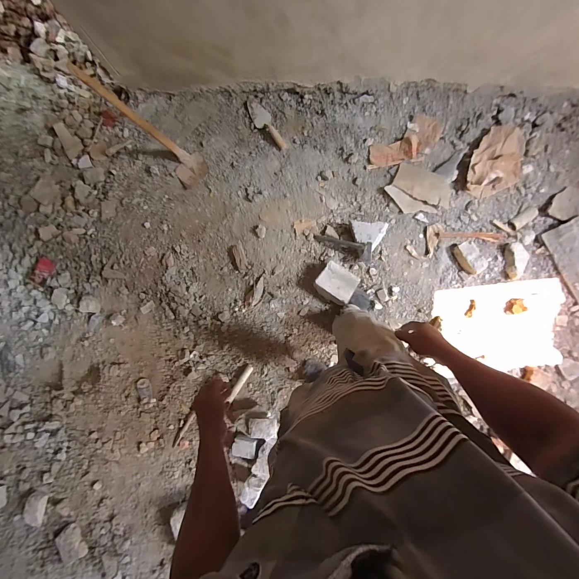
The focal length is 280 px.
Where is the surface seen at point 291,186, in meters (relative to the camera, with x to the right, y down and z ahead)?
(0.009, -0.495, 1.367)

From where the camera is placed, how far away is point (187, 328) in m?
1.361

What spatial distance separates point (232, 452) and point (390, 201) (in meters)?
1.316

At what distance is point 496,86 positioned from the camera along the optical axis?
47.52 inches

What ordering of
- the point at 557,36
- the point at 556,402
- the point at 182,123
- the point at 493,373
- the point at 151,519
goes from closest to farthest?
the point at 556,402 → the point at 493,373 → the point at 557,36 → the point at 151,519 → the point at 182,123

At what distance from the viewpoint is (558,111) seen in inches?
48.99

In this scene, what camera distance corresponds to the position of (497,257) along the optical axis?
120.4cm

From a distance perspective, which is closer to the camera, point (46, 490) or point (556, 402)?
point (556, 402)

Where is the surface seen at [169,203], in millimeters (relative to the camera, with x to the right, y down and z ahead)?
(-627, -452, 1482)

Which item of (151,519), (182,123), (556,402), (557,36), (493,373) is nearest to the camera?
(556,402)

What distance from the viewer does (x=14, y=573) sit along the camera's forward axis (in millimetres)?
1305

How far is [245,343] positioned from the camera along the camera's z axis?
4.316 feet

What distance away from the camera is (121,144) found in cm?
155.1

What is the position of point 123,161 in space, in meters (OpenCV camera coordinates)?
(-0.905, -0.698, 1.542)

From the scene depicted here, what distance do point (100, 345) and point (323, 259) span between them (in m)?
1.165

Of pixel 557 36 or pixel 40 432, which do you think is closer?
pixel 557 36

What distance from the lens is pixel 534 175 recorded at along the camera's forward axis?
1.238 meters

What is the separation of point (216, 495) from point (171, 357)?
3.336ft

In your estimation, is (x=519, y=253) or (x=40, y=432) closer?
(x=519, y=253)

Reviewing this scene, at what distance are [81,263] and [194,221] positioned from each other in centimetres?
64.7

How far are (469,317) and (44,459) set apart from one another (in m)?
2.083

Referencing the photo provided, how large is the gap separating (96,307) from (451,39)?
75.32 inches

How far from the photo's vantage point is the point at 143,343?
1377mm
